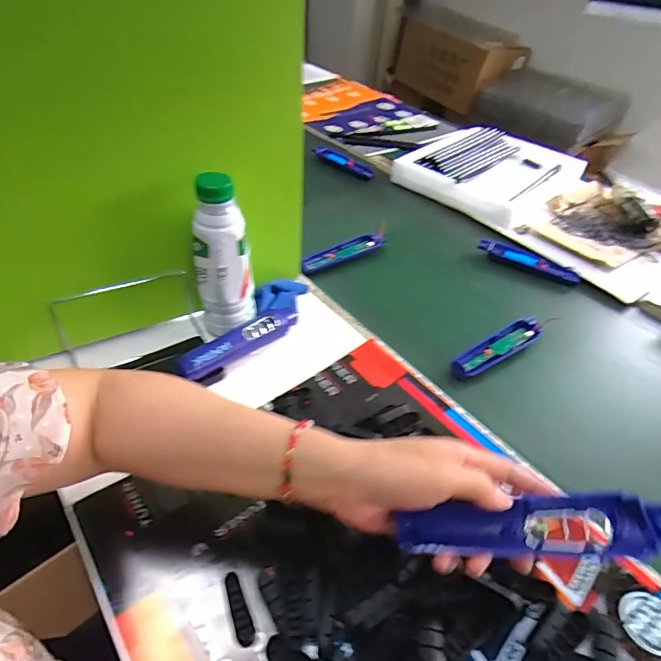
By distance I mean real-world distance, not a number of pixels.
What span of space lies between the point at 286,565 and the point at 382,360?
0.257m

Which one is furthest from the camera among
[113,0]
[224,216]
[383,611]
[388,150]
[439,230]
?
[388,150]

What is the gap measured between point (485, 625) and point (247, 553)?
19.0 centimetres

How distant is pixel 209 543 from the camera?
37.3 cm

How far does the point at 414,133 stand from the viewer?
122.5 centimetres

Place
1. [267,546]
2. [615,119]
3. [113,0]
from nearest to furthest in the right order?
[113,0] → [267,546] → [615,119]

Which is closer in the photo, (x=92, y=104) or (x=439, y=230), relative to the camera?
(x=92, y=104)

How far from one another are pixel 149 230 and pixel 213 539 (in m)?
0.343

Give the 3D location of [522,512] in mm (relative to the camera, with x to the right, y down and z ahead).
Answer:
(129, 122, 290)

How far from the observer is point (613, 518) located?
0.277 m

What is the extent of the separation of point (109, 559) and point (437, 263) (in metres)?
0.631

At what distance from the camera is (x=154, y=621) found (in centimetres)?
32.1

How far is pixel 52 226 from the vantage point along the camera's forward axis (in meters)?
0.452

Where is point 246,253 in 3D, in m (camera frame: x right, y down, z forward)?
(-0.097, -0.089, 0.496)

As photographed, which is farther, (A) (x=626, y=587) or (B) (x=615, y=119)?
(B) (x=615, y=119)

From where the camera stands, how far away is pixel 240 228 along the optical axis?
0.479 meters

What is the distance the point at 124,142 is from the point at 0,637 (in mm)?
348

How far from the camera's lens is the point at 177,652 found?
309 millimetres

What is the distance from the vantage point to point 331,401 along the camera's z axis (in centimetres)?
49.6

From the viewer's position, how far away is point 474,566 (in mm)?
273

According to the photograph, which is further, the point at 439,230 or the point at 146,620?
the point at 439,230

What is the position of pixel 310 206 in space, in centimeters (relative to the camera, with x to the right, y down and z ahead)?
(-4.3, -27.2, 94.1)

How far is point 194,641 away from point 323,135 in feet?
3.768
